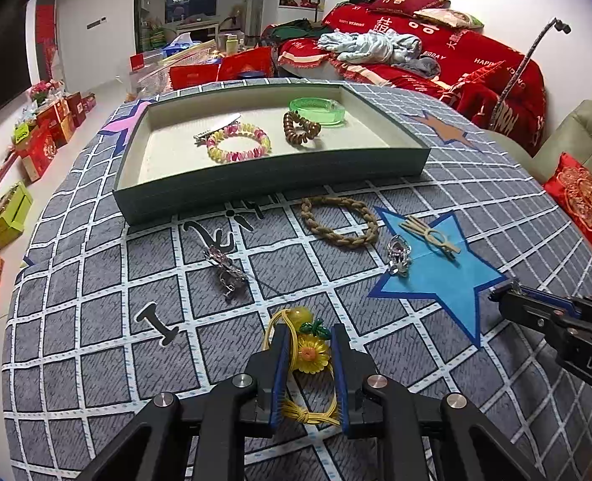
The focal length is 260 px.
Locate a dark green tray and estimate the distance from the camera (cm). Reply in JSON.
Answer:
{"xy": [266, 184], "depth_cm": 20.1}

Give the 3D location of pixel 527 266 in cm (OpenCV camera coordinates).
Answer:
(23.4, 2.0, 18.4)

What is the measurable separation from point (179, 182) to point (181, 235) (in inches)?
1.49

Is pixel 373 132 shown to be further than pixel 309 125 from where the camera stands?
Yes

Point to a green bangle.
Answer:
[318, 111]

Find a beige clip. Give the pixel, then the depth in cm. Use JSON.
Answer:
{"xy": [430, 236], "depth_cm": 19.0}

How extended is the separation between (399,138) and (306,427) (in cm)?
29.6

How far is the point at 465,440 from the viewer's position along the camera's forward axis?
0.128 ft

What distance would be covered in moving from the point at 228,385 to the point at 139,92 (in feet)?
2.713

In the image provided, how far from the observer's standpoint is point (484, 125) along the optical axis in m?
0.733

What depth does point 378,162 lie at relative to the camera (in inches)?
8.71

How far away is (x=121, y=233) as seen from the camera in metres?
0.169

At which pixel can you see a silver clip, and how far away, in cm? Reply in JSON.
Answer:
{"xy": [399, 255], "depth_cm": 17.1}

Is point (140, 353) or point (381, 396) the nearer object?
point (381, 396)

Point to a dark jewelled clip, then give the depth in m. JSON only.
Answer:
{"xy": [226, 274], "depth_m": 0.156}

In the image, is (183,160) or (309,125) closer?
(183,160)

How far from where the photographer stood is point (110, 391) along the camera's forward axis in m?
0.098

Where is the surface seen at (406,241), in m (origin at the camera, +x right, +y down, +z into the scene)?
(0.081, 0.000, 0.179)

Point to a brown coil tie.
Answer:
[300,129]

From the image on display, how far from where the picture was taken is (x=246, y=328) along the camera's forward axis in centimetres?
13.4

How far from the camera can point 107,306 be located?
0.132 metres

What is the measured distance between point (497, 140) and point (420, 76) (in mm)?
919

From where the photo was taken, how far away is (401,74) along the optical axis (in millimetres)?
1128
